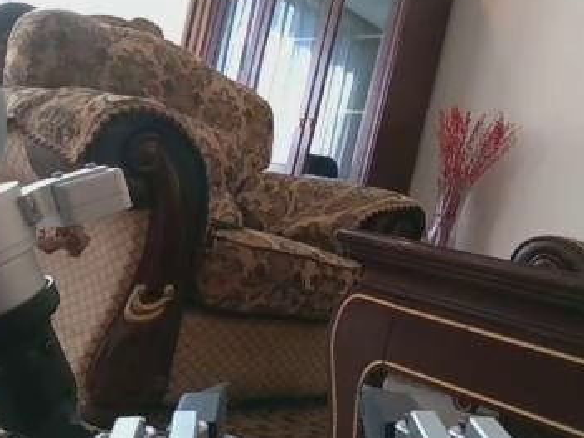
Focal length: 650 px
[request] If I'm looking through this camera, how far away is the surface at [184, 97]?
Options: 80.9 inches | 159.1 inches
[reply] 80.9 inches
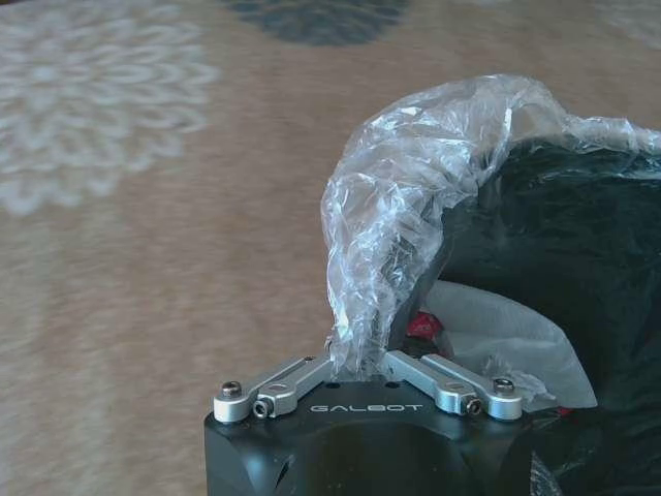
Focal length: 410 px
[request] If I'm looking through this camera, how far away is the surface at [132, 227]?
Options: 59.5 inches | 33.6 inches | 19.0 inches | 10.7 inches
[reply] 19.0 inches
